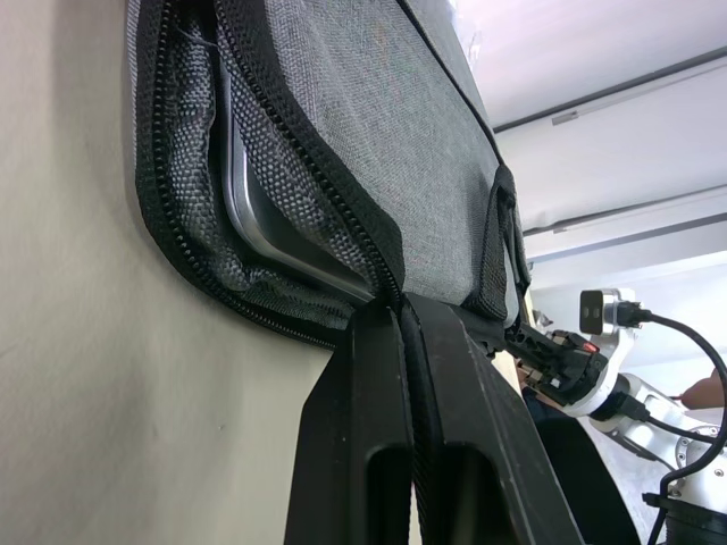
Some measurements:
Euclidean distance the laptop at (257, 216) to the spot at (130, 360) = 0.038 metres
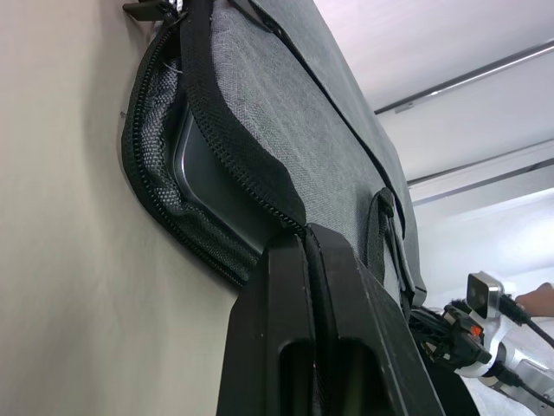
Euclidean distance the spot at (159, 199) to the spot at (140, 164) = 0.011 metres
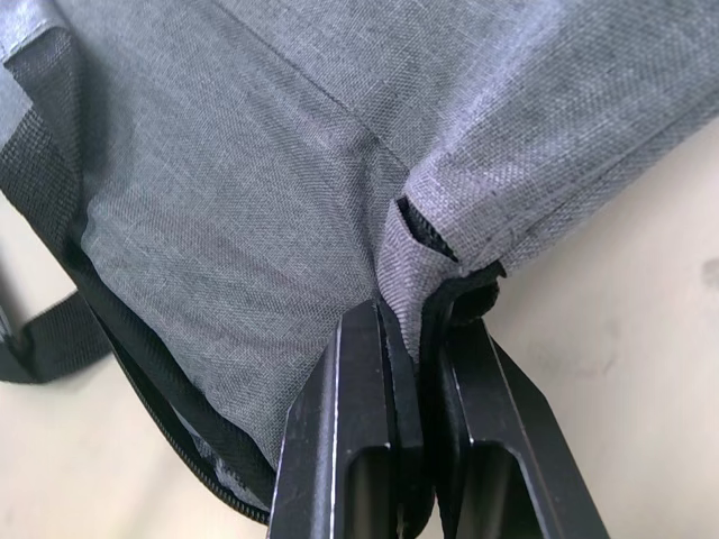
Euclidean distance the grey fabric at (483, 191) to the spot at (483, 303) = 0.019 metres
